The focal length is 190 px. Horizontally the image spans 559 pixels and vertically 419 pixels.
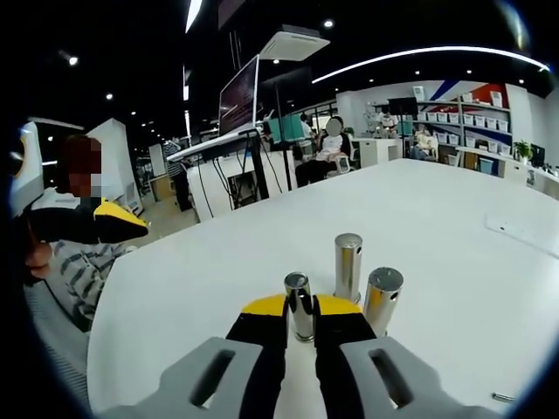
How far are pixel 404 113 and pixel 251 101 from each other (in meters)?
3.689

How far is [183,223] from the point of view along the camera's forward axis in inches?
91.68

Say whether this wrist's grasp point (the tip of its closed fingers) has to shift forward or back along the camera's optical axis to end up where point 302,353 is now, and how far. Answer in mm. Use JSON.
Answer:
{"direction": "back", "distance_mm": 22}

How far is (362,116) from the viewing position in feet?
15.864

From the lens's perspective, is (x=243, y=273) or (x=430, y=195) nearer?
(x=243, y=273)

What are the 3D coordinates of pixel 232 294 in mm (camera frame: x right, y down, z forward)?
(-59, 82, 168)

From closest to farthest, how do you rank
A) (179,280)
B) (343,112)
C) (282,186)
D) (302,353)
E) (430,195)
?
(302,353) < (179,280) < (430,195) < (282,186) < (343,112)

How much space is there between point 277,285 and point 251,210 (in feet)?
0.770

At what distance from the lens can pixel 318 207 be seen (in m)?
0.350

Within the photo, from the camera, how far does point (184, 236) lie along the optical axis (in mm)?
308

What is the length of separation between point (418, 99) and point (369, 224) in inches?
216.98

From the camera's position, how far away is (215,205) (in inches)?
68.22

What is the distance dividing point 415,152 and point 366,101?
9.139 ft

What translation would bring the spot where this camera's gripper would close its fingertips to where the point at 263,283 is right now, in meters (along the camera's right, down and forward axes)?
(-0.032, 0.010, 0.055)

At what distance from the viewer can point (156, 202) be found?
3885mm

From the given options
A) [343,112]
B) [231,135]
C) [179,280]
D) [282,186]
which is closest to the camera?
[179,280]

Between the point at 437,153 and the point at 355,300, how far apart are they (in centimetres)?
457.8

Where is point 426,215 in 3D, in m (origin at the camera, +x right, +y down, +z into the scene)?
(0.230, 0.002, 0.252)

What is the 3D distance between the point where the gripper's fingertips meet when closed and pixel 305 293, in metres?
0.030

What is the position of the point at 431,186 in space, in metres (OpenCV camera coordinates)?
(0.363, -0.071, 0.375)

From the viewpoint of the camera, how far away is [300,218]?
313 millimetres

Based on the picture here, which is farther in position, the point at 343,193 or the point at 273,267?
the point at 343,193

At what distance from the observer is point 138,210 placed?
2.964m

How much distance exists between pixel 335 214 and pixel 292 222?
0.076m

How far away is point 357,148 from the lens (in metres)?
3.216

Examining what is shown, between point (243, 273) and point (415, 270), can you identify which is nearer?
point (415, 270)

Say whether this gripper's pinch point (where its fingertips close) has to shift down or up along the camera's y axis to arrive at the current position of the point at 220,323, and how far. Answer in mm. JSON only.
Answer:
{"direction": "down", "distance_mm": 35}
